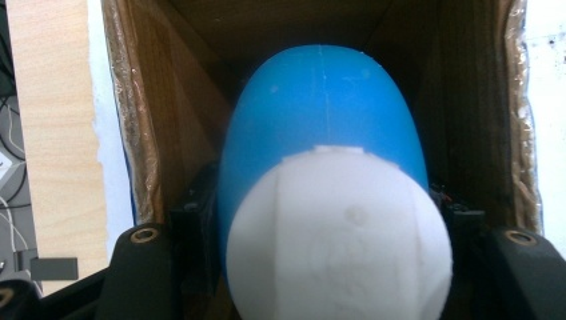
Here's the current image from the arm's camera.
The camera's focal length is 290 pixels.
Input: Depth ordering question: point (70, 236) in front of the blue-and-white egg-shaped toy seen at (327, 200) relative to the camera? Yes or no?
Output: no
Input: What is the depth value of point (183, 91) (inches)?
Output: 3.4 in
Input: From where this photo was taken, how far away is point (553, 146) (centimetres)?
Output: 22.4 cm
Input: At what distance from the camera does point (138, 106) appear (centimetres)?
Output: 6.4 cm
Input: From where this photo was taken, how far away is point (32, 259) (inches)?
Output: 10.1 in
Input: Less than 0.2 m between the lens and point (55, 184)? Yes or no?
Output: no
